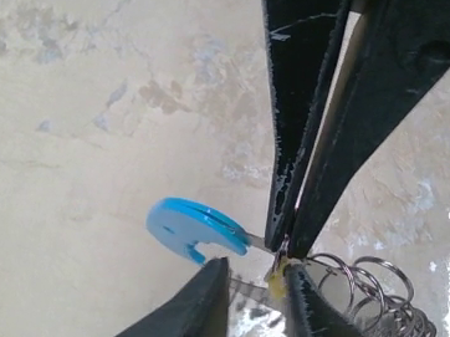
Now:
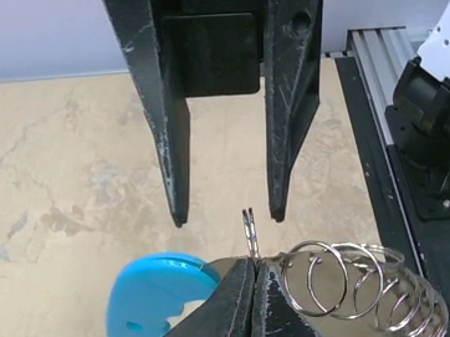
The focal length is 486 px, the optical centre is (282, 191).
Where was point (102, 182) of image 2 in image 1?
[204, 58]
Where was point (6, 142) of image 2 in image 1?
[111, 2]
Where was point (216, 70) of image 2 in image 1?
moved
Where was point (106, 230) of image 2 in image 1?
[203, 113]
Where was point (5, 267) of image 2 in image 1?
[102, 137]
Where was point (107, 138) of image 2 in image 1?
[213, 9]
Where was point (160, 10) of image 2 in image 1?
moved
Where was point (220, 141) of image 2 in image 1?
hidden
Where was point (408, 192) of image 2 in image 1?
out of view
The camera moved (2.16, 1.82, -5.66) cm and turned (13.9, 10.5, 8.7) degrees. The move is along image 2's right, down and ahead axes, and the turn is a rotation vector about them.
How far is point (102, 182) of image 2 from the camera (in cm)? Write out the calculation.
In image 1: (204, 58)
Lens distortion: small
Corrected for the turn = (204, 58) rotated by (-13.9, -10.5, -8.7) degrees = (102, 196)
Shift in y = 196 - 182 = 14 px
Pixels from centre = 196 - 191 = 5 px
Depth = (focal length · move down - pixels from centre · move ahead) / shift = (486 · 1.82 - 5 · (-5.66)) / 14 = (884.52 - (-28.3)) / 14 = 912.82 / 14 = 65.2 cm
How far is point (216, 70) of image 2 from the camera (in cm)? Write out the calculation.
In image 1: it moved, so can't triangulate
Estimated depth ≈ 23.4 cm
